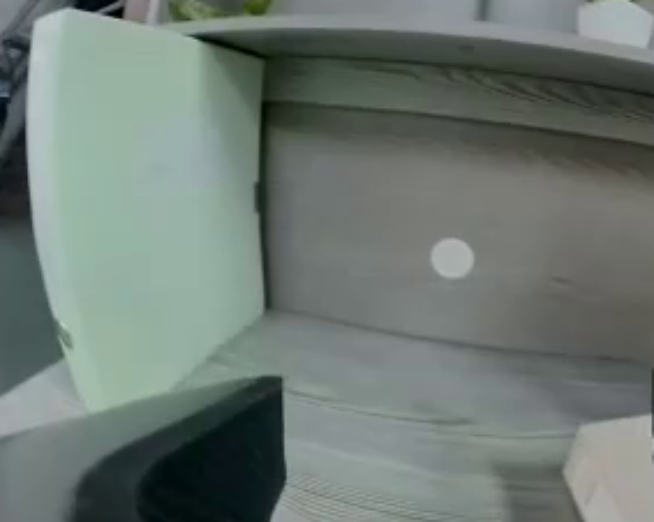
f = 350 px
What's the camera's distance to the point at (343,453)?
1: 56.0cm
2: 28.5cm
2
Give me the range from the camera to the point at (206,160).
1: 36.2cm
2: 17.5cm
1
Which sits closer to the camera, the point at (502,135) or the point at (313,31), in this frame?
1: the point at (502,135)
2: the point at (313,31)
2
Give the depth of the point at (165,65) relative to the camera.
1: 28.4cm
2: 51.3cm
1
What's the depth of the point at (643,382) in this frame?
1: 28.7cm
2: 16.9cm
1
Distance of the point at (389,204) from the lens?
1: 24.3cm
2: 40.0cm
2
